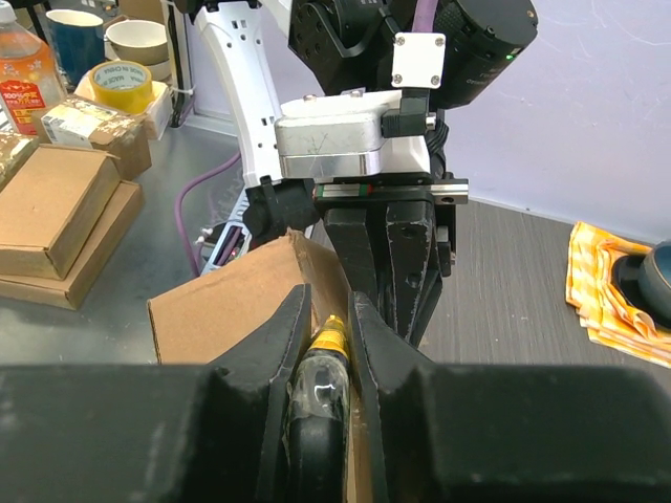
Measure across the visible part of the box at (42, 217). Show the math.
True span ≈ 18.2 cm
Edges: (10, 274), (81, 150)
Span in pixels = sqrt((81 - 10)^2 + (274 - 150)^2) = 143 px
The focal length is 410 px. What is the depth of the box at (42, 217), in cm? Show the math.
Depth = focal length * true span / span in pixels = 410 * 18.2 / 143 = 52.2 cm
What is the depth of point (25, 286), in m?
0.462
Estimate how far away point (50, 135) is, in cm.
56.8
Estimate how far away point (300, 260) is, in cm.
22.2
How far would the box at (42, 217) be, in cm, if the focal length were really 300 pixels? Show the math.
Depth = focal length * true span / span in pixels = 300 * 18.2 / 143 = 38.2 cm
